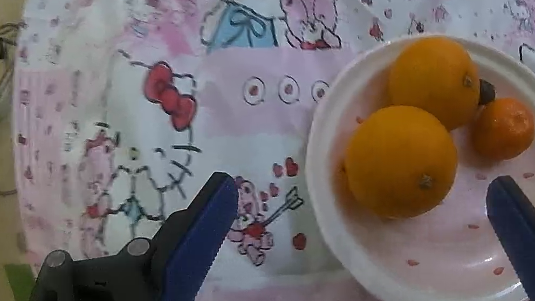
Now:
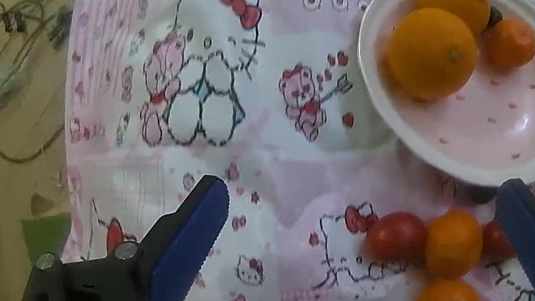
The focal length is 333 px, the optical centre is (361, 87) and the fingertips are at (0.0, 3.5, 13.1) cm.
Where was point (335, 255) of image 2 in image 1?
out of view
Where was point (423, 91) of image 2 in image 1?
[389, 214]
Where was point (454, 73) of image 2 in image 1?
[426, 197]
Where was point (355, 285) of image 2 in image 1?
out of view
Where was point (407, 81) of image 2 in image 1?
[369, 204]
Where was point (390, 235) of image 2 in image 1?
out of view
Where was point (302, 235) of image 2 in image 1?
out of view
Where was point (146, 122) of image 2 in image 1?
[85, 236]
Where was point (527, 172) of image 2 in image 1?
[508, 296]
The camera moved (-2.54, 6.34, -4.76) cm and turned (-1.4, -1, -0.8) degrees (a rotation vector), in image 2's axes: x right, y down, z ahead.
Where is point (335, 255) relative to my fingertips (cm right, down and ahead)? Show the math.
In image 1: out of view, so can't triangulate
Depth ≈ 18.6 cm
Right of the camera ≈ -1.6 cm
Down from the camera ≈ 10.3 cm
Offset = (right, down, depth) - fingertips = (-1.6, 10.3, 18.6) - (0.0, 3.5, 13.1) = (-1.6, 6.8, 5.5) cm
Between the fingers? no
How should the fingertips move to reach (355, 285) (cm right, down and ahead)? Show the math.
In image 1: out of view, so can't triangulate
Depth ≈ 17.8 cm
Right of the camera ≈ -0.3 cm
Down from the camera ≈ 12.1 cm
Offset = (right, down, depth) - fingertips = (-0.3, 12.1, 17.8) - (0.0, 3.5, 13.1) = (-0.3, 8.6, 4.7) cm
Between the fingers? no
